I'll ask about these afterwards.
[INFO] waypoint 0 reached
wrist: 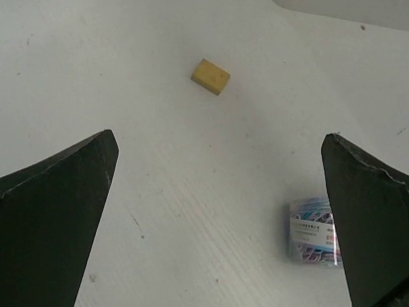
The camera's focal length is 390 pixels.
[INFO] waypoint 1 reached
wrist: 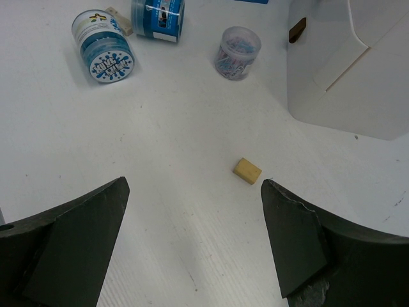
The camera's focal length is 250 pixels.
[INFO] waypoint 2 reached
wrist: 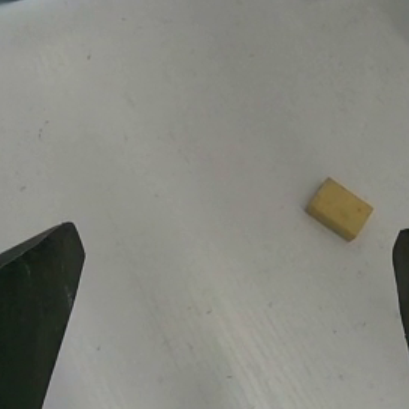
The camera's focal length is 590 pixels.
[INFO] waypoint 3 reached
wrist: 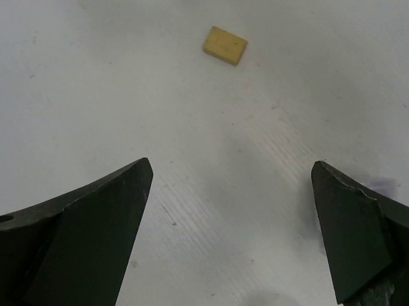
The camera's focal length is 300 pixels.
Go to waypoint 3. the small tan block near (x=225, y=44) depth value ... 0.255 m
